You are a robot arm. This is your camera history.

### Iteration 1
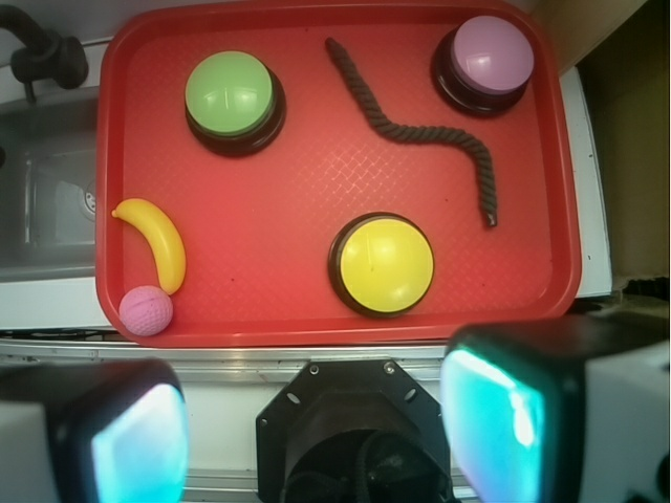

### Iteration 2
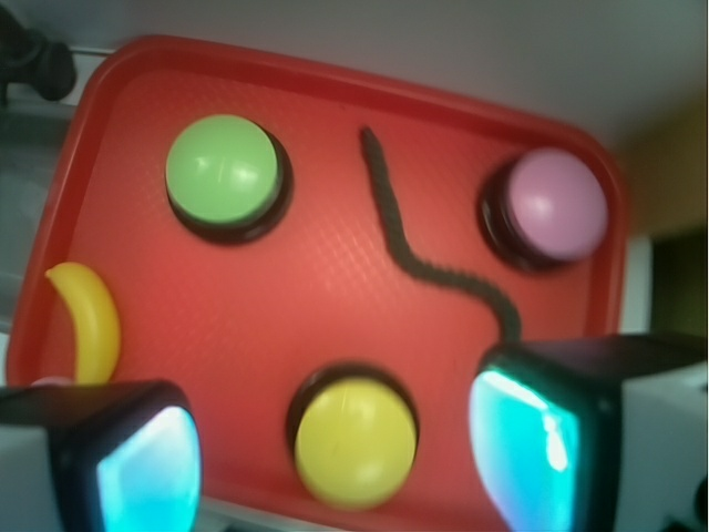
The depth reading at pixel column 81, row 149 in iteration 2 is 25 cm.
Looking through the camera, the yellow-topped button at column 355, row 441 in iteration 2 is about 21 cm away.
